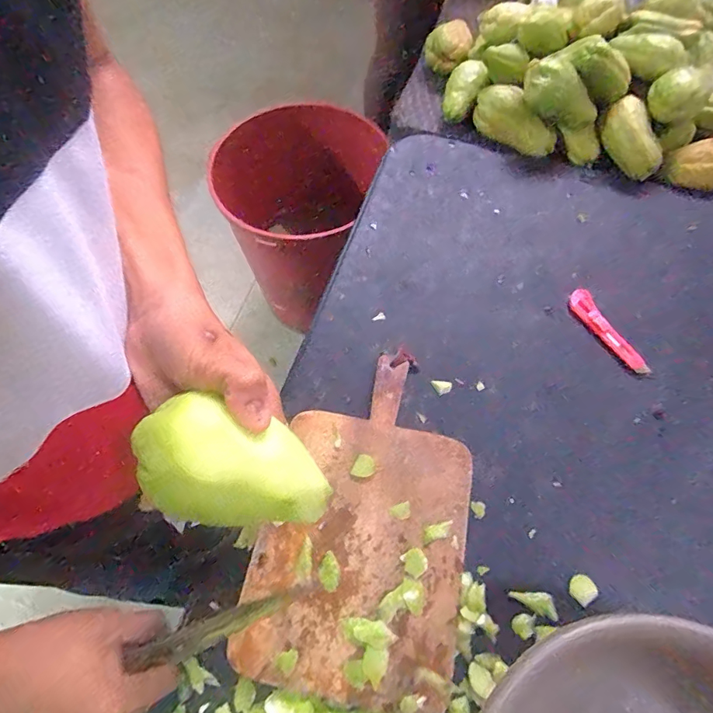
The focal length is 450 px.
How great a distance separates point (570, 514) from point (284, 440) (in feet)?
1.499

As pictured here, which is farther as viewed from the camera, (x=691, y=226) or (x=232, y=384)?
(x=691, y=226)

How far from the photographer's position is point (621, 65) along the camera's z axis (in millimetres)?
712

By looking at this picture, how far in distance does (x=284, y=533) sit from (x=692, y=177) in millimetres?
822

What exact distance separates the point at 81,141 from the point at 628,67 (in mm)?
844

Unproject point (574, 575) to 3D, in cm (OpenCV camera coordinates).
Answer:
(25.5, 25.7, 52.5)

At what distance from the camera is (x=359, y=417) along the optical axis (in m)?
0.580

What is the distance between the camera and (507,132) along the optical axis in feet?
2.582

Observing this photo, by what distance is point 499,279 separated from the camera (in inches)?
27.00

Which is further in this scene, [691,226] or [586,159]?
[586,159]

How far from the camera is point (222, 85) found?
2186mm

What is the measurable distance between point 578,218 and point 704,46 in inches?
15.68

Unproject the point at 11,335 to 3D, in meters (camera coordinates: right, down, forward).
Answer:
(-0.171, -0.010, 0.221)

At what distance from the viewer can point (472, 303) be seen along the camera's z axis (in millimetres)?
677

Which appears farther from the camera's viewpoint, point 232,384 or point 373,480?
point 373,480

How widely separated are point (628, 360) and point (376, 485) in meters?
0.396

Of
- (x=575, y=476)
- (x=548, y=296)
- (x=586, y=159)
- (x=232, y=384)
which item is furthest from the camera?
(x=586, y=159)

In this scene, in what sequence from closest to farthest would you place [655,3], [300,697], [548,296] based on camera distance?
[300,697] < [548,296] < [655,3]

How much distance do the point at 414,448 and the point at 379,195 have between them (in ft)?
1.413

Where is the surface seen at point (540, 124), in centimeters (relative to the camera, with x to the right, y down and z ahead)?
(31.4, -39.7, 76.7)

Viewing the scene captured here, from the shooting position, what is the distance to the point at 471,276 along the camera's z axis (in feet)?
2.261

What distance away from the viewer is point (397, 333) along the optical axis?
651 millimetres

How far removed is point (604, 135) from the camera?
2.472 ft
